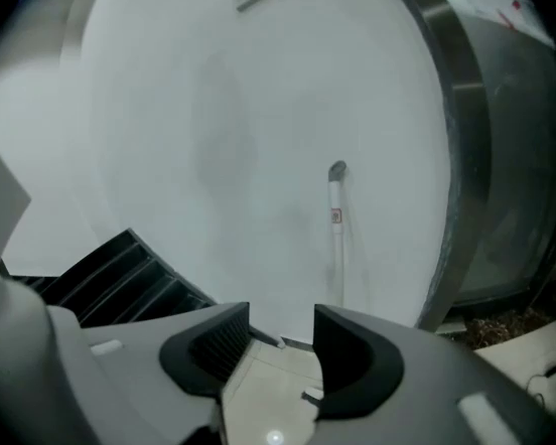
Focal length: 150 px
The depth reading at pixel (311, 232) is 35.7 cm.
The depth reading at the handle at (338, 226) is 30.5 cm.
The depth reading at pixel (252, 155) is 33.2 cm.
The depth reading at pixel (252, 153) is 33.0 cm.
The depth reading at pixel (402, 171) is 22.3 cm.
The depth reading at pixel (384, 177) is 24.3 cm.
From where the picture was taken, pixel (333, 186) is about 28.4 cm away.
